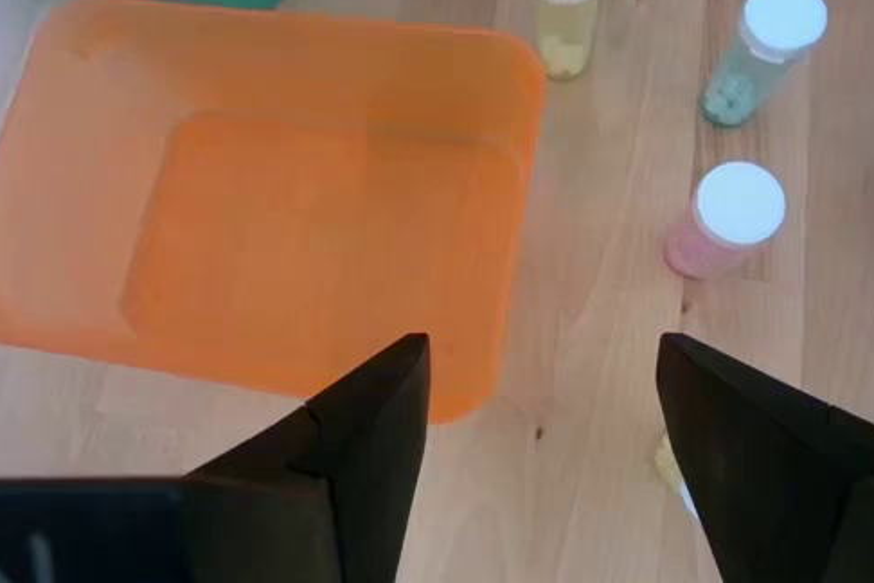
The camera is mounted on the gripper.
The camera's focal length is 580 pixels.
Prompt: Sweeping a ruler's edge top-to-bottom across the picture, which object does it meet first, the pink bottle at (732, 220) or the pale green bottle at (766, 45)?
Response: the pale green bottle

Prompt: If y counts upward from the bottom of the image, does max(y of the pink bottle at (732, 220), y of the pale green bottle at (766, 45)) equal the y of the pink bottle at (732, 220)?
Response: no

